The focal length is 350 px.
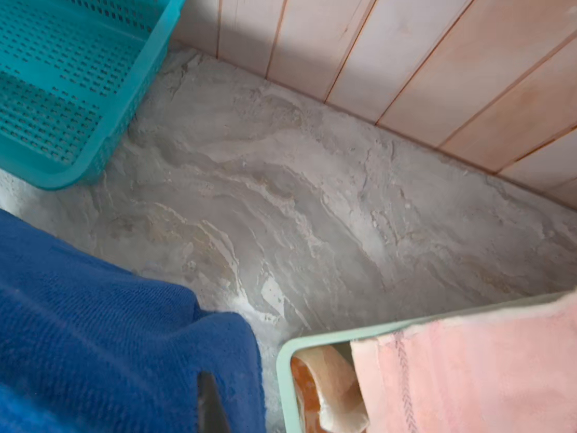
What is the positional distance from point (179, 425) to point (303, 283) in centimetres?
30.7

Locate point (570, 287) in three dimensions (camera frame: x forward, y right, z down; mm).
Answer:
(433, 259, 62)

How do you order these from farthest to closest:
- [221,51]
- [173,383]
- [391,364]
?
1. [221,51]
2. [391,364]
3. [173,383]

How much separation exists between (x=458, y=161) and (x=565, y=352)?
215 mm

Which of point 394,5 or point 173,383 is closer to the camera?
point 173,383

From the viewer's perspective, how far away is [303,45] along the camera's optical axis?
1.268ft

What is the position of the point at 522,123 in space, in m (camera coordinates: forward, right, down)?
(0.399, 0.209, -0.084)

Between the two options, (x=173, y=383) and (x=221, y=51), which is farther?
(x=221, y=51)

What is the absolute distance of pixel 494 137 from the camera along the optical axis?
1.392 ft

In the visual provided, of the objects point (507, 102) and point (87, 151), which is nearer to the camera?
point (87, 151)

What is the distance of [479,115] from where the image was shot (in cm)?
40.5

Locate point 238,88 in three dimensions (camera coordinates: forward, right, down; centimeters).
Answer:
(41.8, -6.3, -14.7)

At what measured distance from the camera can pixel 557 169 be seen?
1.436ft

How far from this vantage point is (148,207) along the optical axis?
0.361 meters

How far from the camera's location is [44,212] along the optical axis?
33.4 cm

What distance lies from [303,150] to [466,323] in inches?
8.32

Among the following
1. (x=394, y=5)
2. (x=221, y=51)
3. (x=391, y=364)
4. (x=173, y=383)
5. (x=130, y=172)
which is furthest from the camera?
(x=221, y=51)

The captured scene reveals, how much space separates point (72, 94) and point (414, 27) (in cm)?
36.8

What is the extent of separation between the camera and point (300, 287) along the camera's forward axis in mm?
376

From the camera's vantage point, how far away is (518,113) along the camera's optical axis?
15.41 inches

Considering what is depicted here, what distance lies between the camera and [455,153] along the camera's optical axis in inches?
18.09

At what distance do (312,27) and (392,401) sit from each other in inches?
12.65

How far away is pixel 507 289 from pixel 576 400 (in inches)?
4.46
